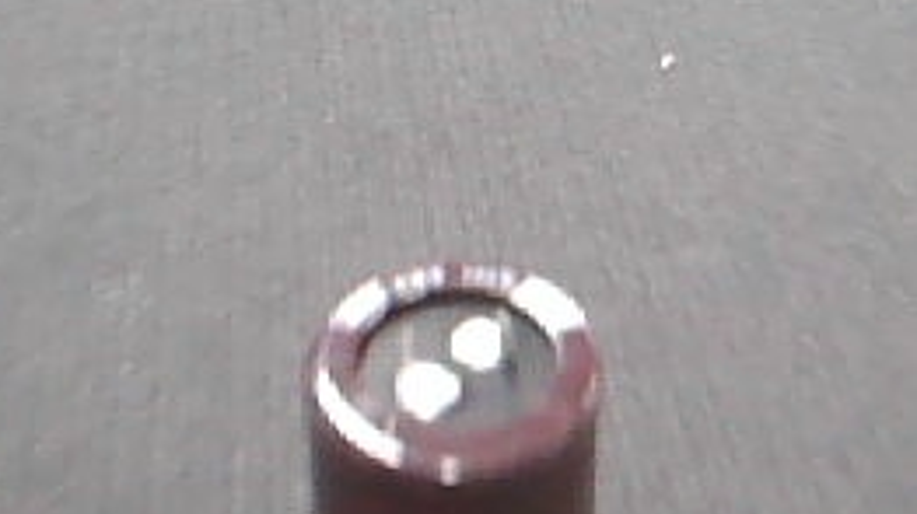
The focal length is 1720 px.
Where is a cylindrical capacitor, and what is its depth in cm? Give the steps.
Location: (453, 372)
Edges: (316, 498), (593, 498)
Span in the image = 593 − 316 = 277 px
Physical span ≈ 2.7 cm
Distance = focal length × physical span / span in the image = 1720 × 2.7 / 277 = 16.8 cm
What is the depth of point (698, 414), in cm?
22.1
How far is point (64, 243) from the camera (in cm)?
23.8
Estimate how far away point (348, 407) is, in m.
0.160
